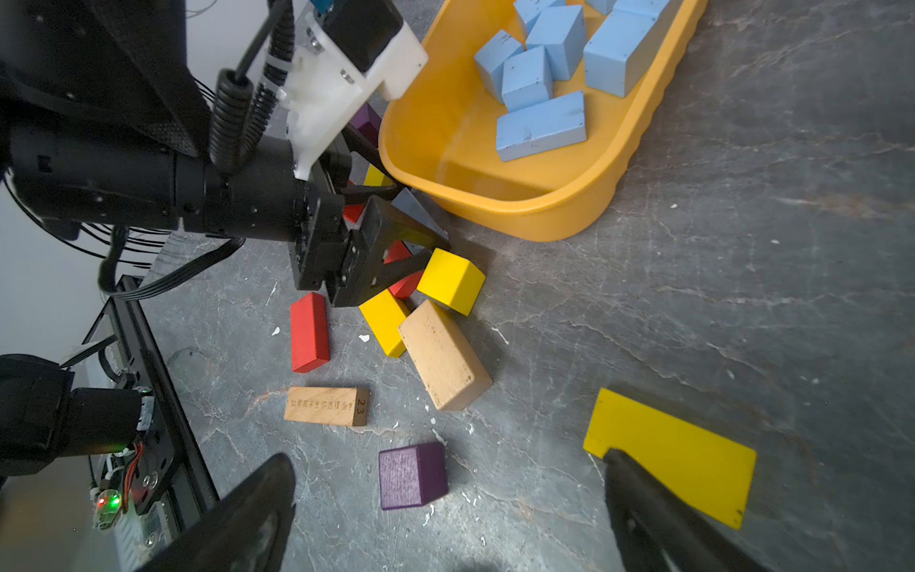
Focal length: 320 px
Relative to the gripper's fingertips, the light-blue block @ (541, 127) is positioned 6.3 cm to the right, 7.9 cm up and 18.1 cm forward.
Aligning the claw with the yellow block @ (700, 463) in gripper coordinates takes 10.7 cm to the right and 3.7 cm down.
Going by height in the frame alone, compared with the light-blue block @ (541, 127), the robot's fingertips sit lower.
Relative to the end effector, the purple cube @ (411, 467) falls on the left.
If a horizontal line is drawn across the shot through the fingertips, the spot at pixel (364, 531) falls below it.
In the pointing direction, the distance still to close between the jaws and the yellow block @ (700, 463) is 2.8 cm.
